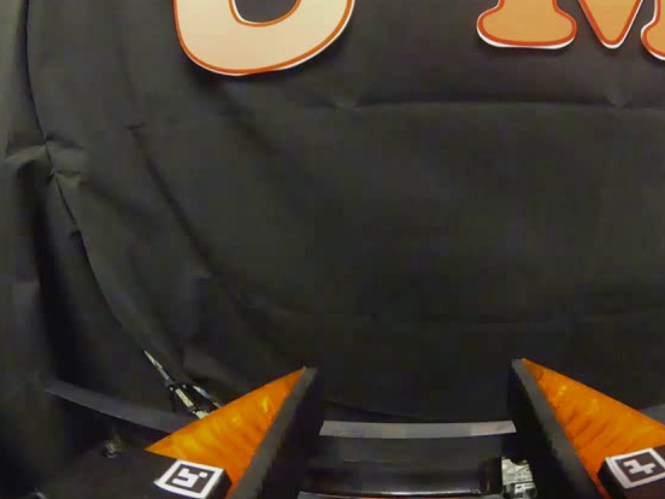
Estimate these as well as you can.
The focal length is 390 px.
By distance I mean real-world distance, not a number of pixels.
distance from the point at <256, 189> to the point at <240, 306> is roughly 236 mm
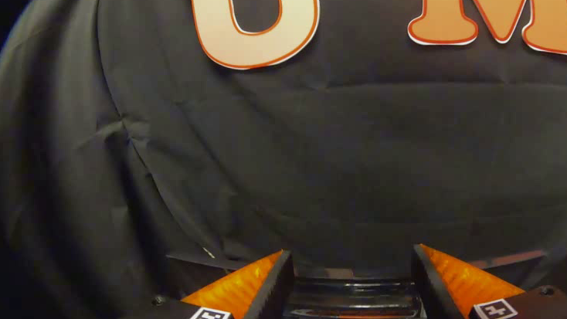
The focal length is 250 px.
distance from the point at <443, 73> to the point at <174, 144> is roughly 577 mm
